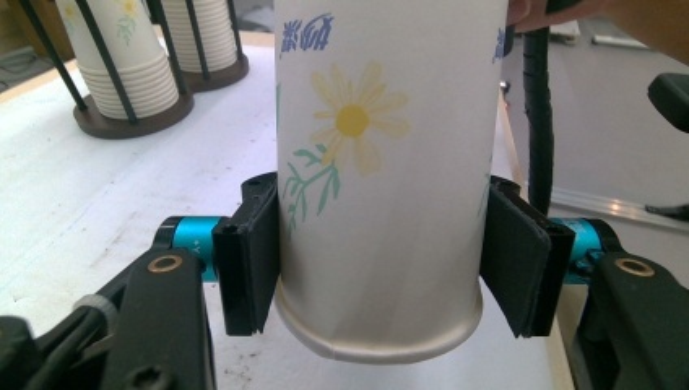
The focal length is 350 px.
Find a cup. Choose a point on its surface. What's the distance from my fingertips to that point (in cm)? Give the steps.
Where the fingertips would meet: at (376, 214), depth ≈ 11.2 cm
Cup: at (382, 163), depth ≈ 7.3 cm
Forward = object depth - fingertip depth = 7.3 - 11.2 = -3.9 cm
Right of the fingertips ≈ -0.3 cm
Down from the fingertips ≈ -1.3 cm
Straight-line distance = sqrt(forward^2 + right^2 + down^2) = sqrt((-3.9)^2 + (-0.3)^2 + (-1.3)^2) = 4.1 cm
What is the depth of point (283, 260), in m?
0.09
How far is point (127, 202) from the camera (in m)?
0.26
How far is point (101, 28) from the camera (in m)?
0.27
